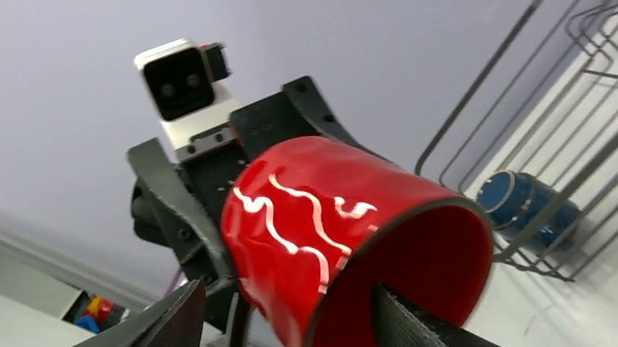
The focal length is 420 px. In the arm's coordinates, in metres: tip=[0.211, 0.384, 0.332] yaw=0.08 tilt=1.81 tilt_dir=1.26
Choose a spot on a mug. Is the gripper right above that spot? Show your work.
Mug: pixel (349, 259)
Going straight down, the gripper lands at: (285, 283)
Offset right in the picture: about 0.027 m
Offset up in the picture: about -0.021 m (measured parallel to the ground, though from here the point appears above the landing spot)
Picture right, in the arm's axes = (cos(yaw), sin(yaw)) = (cos(0.08), sin(0.08)) = (0.997, 0.080)
Picture up, in the arm's axes = (-sin(yaw), cos(yaw)) = (-0.080, 0.997)
Move = offset right * picture right + offset up * picture up = 0.027 * (0.997, 0.080) + (-0.021) * (-0.080, 0.997) = (0.029, -0.019) m
New position = tip + move = (0.211, 0.384) + (0.029, -0.019) = (0.240, 0.365) m
Distance to move = sqrt(0.029^2 + (-0.019)^2) = 0.035 m
Lined up (within 0.02 m)? 0.035 >= 0.02, so no
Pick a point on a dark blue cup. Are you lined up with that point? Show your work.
Dark blue cup: pixel (518, 207)
Going straight down, the gripper lands at: (285, 283)
Offset right in the picture: about 0.063 m
Offset up in the picture: about 0.237 m
Picture right, in the arm's axes = (cos(yaw), sin(yaw)) = (cos(0.08), sin(0.08)) = (0.997, 0.080)
Picture up, in the arm's axes = (-sin(yaw), cos(yaw)) = (-0.080, 0.997)
Move = offset right * picture right + offset up * picture up = 0.063 * (0.997, 0.080) + 0.237 * (-0.080, 0.997) = (0.044, 0.241) m
New position = tip + move = (0.211, 0.384) + (0.044, 0.241) = (0.255, 0.625) m
Distance to move = sqrt(0.044^2 + 0.241^2) = 0.245 m
Lined up (within 0.02 m)? 0.245 >= 0.02, so no
